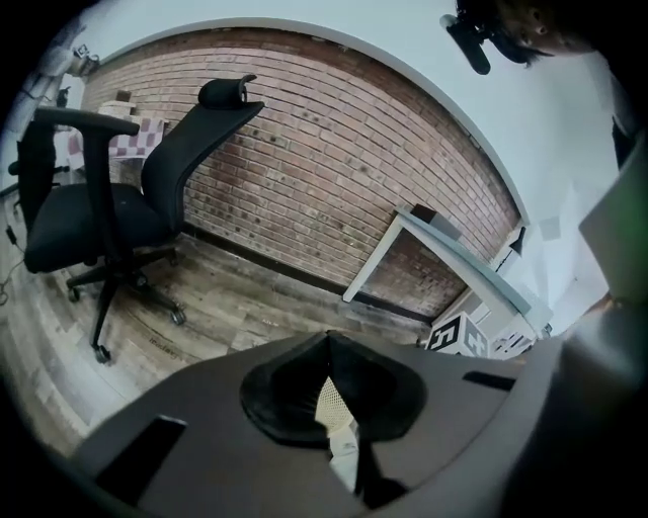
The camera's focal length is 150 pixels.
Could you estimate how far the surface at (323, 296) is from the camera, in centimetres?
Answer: 108.6 cm, roughly.
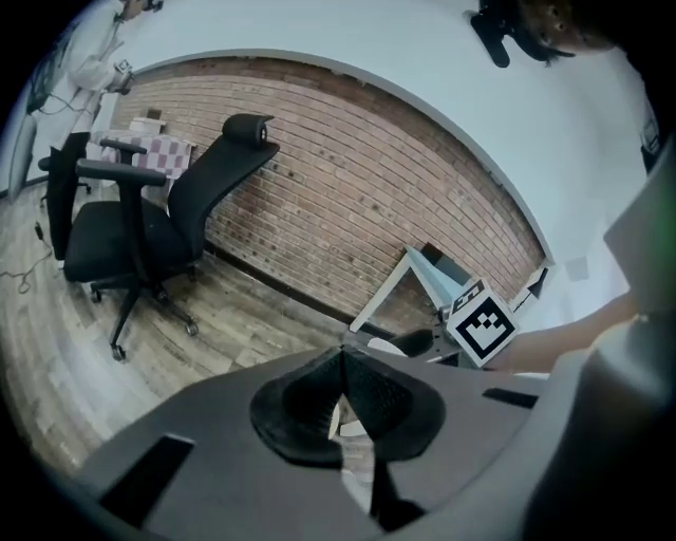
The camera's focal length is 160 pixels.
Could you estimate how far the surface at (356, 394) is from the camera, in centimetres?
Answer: 8.3 cm, roughly.
